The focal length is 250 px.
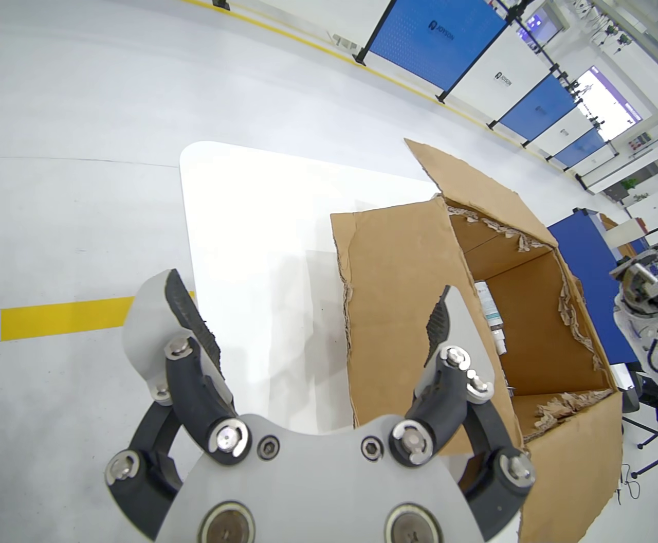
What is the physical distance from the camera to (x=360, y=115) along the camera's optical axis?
6.814 feet

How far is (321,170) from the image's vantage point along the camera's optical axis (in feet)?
1.431

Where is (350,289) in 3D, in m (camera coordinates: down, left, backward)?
(0.013, -0.031, -0.240)

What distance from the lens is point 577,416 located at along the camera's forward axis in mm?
212

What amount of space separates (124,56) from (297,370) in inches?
74.60

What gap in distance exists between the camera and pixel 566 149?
473.1 cm

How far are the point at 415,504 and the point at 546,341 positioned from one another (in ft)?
1.532

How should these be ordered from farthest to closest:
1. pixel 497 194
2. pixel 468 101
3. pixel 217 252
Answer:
pixel 468 101
pixel 497 194
pixel 217 252

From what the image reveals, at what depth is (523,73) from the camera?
10.306ft

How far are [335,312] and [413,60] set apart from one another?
3679mm

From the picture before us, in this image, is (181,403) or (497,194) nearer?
(181,403)

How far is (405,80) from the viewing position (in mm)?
2935

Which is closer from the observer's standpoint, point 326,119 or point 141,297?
point 141,297

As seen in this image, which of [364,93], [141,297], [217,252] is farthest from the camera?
[364,93]

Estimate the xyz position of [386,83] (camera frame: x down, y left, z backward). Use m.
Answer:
(-2.176, -0.752, -2.676)

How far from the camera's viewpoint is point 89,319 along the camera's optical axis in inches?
28.62

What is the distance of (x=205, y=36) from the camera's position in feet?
5.171

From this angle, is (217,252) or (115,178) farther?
(115,178)

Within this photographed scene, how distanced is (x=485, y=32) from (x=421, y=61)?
78.5cm

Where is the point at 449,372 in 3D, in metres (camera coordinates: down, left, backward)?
(0.032, -0.043, -0.080)

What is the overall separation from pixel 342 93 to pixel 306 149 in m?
1.000

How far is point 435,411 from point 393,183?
1.774ft

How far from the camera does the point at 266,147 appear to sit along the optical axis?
54.75 inches
